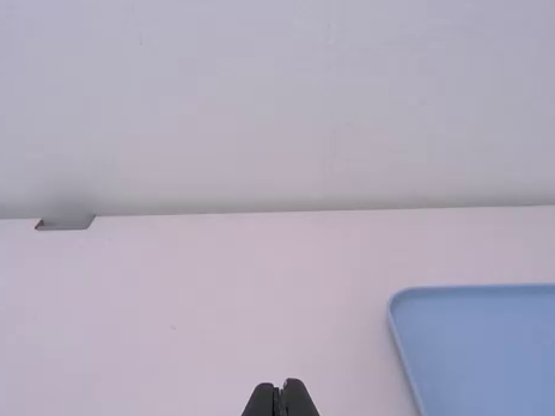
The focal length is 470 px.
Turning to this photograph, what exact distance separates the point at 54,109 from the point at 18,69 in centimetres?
5.4

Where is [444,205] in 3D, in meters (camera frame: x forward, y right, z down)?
(0.608, 0.215, -0.003)

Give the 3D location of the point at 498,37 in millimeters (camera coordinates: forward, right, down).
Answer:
(517, 239, -184)

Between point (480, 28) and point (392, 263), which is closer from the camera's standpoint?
point (392, 263)

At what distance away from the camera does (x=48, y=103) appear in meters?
0.543

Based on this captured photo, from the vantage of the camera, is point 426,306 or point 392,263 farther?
point 392,263

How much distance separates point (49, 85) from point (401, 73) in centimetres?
39.6

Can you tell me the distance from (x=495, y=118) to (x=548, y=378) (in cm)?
32.4

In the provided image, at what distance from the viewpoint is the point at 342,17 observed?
19.99 inches

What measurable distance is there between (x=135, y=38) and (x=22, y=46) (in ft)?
0.411

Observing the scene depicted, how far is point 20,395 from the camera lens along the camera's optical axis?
0.329 metres

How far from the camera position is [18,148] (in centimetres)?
56.6

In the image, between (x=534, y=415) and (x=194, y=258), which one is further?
(x=194, y=258)

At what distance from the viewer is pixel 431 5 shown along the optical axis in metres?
0.501

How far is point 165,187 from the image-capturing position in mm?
591

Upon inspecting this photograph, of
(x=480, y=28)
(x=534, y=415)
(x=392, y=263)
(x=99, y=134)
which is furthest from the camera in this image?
(x=99, y=134)

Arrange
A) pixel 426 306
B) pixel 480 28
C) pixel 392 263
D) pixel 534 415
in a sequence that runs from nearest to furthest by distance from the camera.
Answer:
1. pixel 534 415
2. pixel 426 306
3. pixel 392 263
4. pixel 480 28

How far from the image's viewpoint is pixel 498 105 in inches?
21.68

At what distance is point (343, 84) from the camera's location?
539 millimetres

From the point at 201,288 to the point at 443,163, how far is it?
0.337 meters

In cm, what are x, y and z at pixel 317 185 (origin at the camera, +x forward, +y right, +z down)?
(59.4, 5.0, -2.7)

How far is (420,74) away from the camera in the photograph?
1.751ft

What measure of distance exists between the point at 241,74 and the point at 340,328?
302mm
